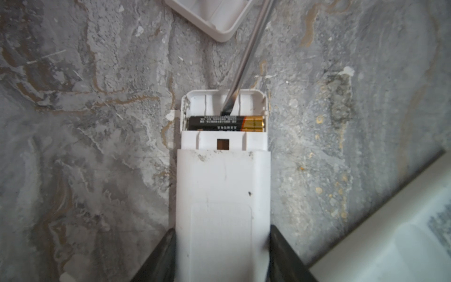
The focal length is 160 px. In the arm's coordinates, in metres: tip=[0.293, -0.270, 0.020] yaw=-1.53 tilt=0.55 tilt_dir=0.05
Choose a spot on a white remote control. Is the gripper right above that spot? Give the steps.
White remote control: pixel (223, 195)
Spot straight below the gripper: (219, 237)
Offset right in the image ≈ 0.002 m
Offset up in the image ≈ 0.025 m
Image right, in the arm's axes = (cos(yaw), sin(yaw)) = (cos(-1.53), sin(-1.53)) = (0.041, -0.999)
Image up, in the arm's axes = (-sin(yaw), cos(yaw)) = (0.999, 0.041)
Move = offset right × image right + offset up × image up = 0.002 × (0.041, -0.999) + 0.025 × (0.999, 0.041) = (0.025, -0.001) m
Target = tip + move = (0.293, -0.270) + (0.025, -0.001) = (0.318, -0.271) m
Length of the move = √(0.025² + (-0.001)²) = 0.025 m
Lined up (within 0.02 m)? 0.025 ≥ 0.02, so no
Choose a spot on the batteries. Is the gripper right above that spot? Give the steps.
Batteries: pixel (219, 123)
Spot straight below the gripper: (219, 237)
Offset right in the image ≈ 0.000 m
Offset up in the image ≈ 0.062 m
Image right, in the arm's axes = (cos(yaw), sin(yaw)) = (cos(-1.53), sin(-1.53)) = (0.041, -0.999)
Image up, in the arm's axes = (-sin(yaw), cos(yaw)) = (0.999, 0.041)
Move = offset right × image right + offset up × image up = 0.000 × (0.041, -0.999) + 0.062 × (0.999, 0.041) = (0.062, 0.003) m
Target = tip + move = (0.293, -0.270) + (0.062, 0.003) = (0.355, -0.267) m
Length of the move = √(0.062² + 0.003²) = 0.062 m
Lined up (within 0.02 m)? 0.062 ≥ 0.02, so no
